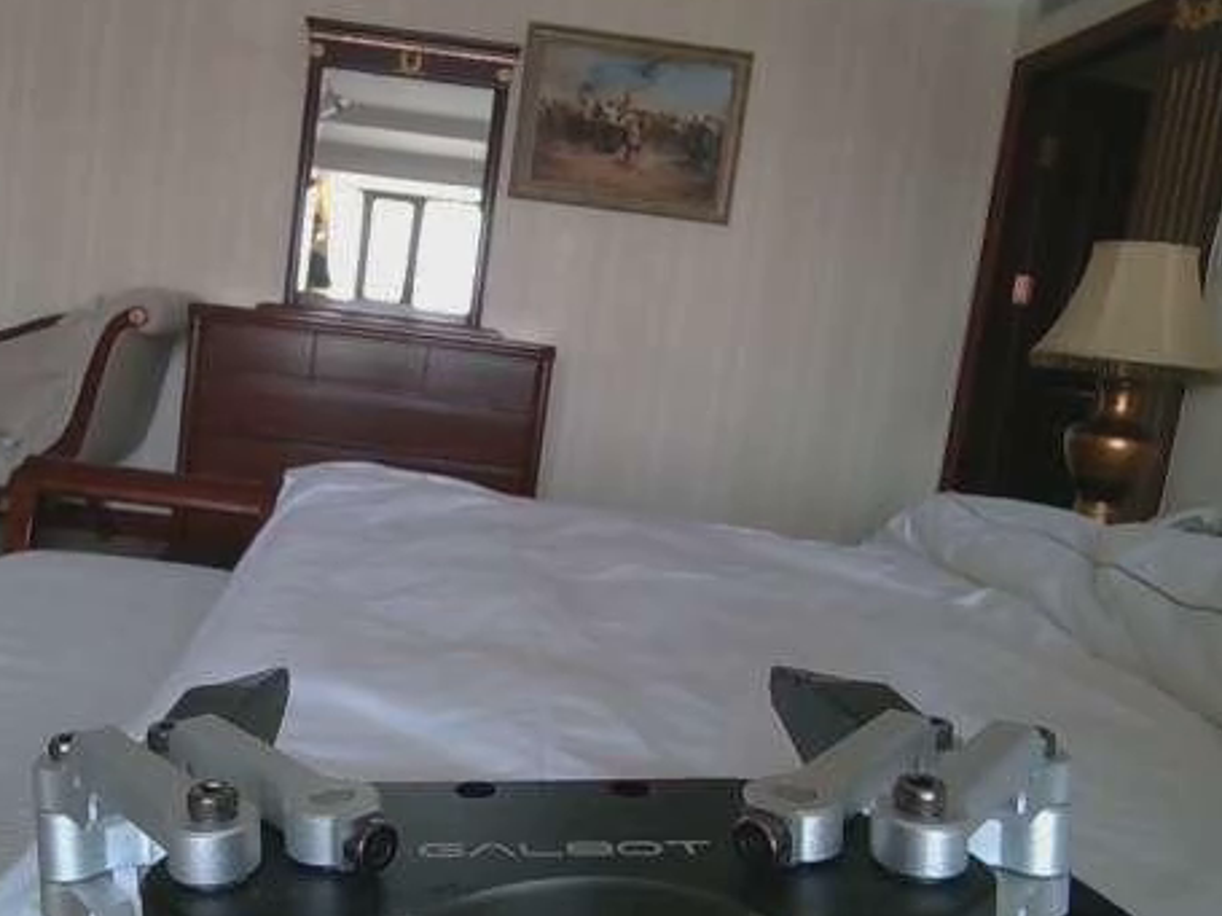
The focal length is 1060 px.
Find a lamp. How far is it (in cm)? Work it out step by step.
Position in the image: (1134, 323)
Opposite edges: (1067, 463), (1196, 249)
Size in pixels = sqrt((1196 - 1067)^2 + (463 - 249)^2) = 250 px
Physical size: about 57.8 cm
Distance from the camera = focal length * physical size / size in pixels = 1060 * 57.8 / 250 = 245.1 cm
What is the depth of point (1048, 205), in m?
3.63
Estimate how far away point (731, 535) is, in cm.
177.3
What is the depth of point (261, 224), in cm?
368.7
